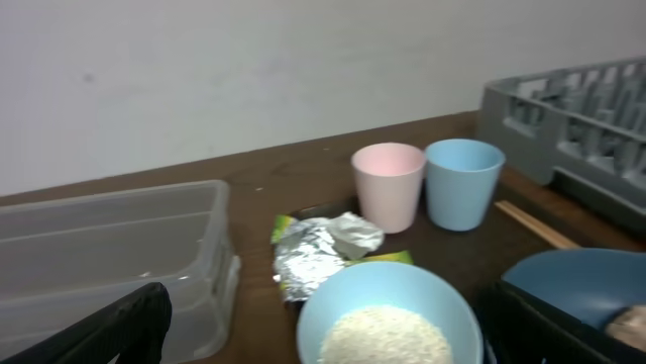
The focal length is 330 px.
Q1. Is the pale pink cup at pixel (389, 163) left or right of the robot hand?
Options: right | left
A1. right

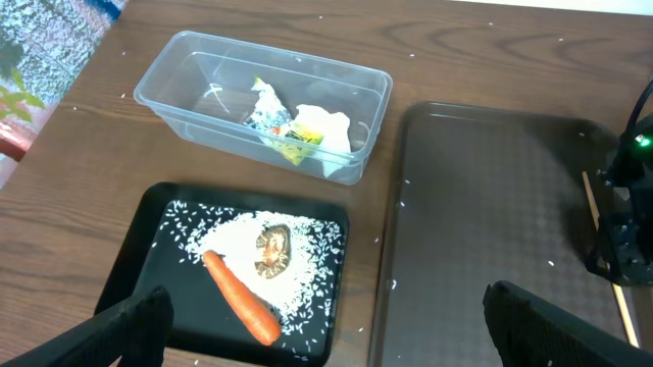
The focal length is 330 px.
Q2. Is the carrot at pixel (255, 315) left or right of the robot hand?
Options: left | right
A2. left

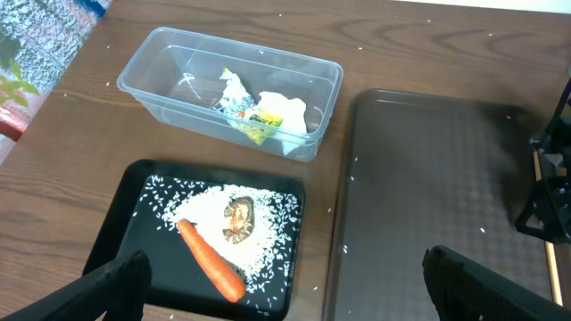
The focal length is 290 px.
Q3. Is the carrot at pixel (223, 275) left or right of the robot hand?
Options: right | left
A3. left

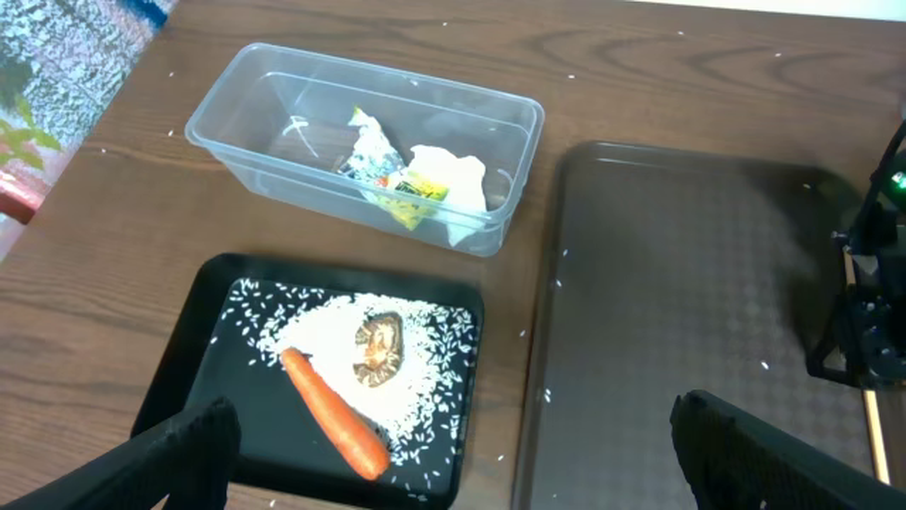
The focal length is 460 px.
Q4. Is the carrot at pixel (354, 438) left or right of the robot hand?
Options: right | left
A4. left

